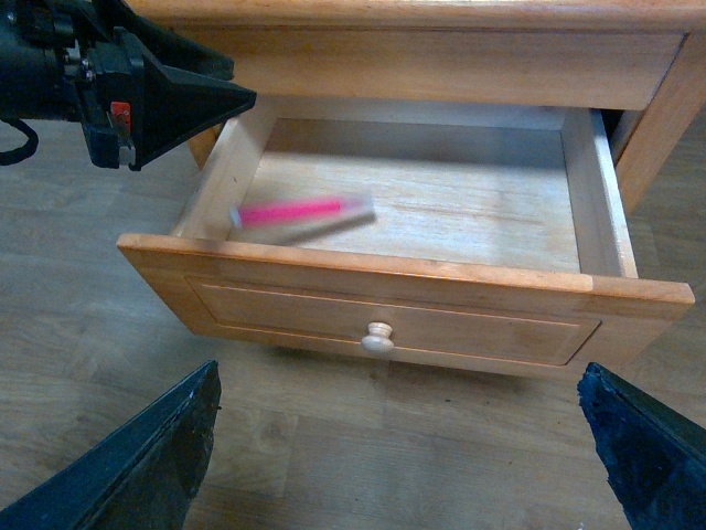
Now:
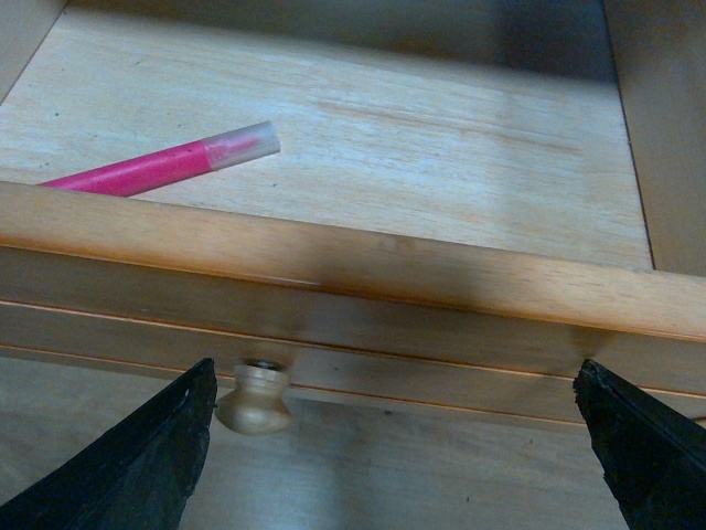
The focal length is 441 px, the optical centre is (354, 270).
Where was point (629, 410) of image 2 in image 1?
on the gripper
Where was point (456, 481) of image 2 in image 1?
[501, 450]
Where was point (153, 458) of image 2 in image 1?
on the gripper
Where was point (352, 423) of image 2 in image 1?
[421, 407]
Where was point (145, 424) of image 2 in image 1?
on the gripper
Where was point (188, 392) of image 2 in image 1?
on the gripper
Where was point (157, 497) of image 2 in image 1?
on the gripper
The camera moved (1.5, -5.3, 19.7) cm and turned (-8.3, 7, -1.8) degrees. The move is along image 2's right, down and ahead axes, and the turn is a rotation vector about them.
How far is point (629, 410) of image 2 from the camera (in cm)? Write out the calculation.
In image 1: it moves with the camera, so can't triangulate
Depth by eye ≈ 8.0 cm
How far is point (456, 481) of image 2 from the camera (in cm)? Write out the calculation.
In image 1: (501, 450)
Lens distortion: small
Corrected for the turn = (501, 450) rotated by (8.3, -7, 1.8) degrees = (434, 378)
Disparity in y = 378 - 481 = -103 px
Pixels from centre = 378 - 270 = 108 px
Depth = (focal length · move down - pixels from centre · move ahead) / disparity = (441 · (-5.3) - 108 · 19.7) / (-103) = (-2337.3 - 2127.6) / (-103) = -4464.9 / (-103) = 43.3 cm
